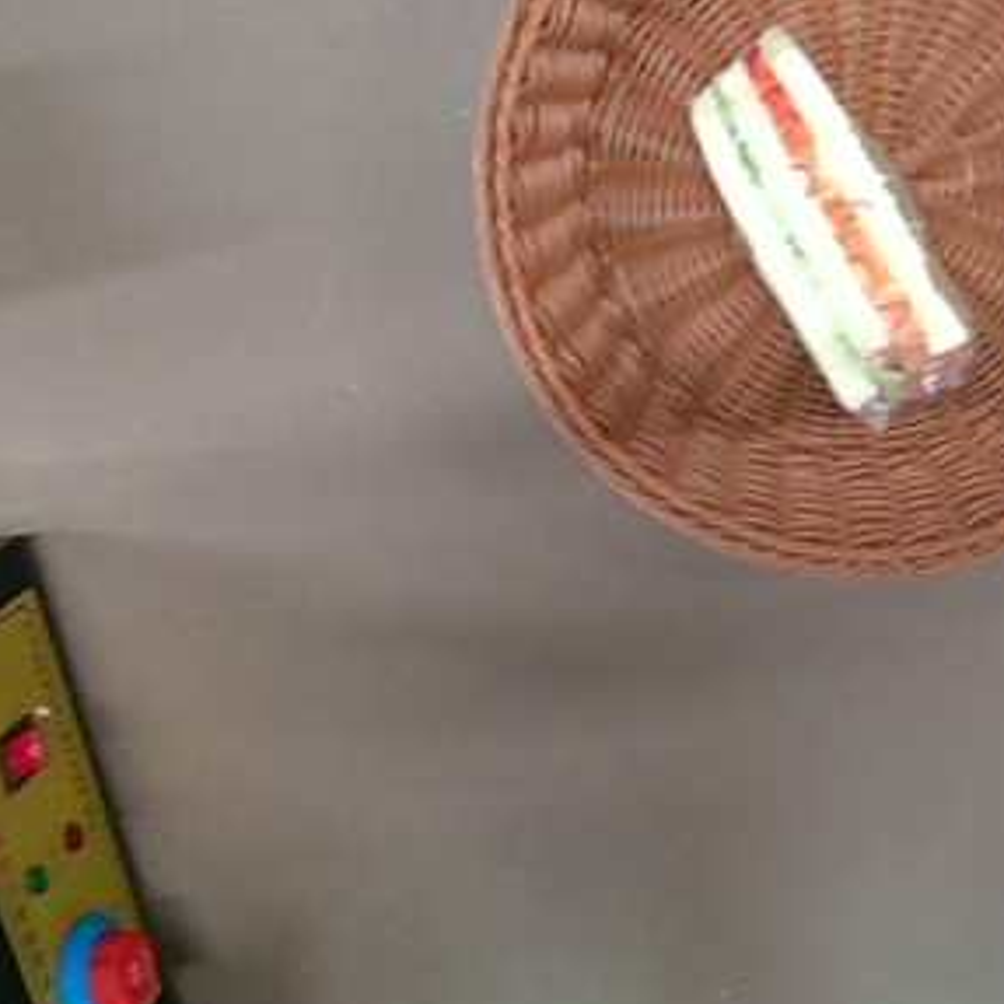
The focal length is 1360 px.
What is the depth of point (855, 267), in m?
0.458
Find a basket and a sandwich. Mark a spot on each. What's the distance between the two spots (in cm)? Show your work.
Basket: pixel (599, 292), depth ≈ 55.3 cm
Sandwich: pixel (834, 218), depth ≈ 46.5 cm
Gap in the image plane ≈ 8.5 cm
Depth gap = 55.3 - 46.5 = 8.8 cm
Distance = √(gap in the image plane² + depth gap²) = √(8.5² + 8.8²) = 12.2 cm
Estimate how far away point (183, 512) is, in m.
0.625
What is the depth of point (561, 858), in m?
0.686
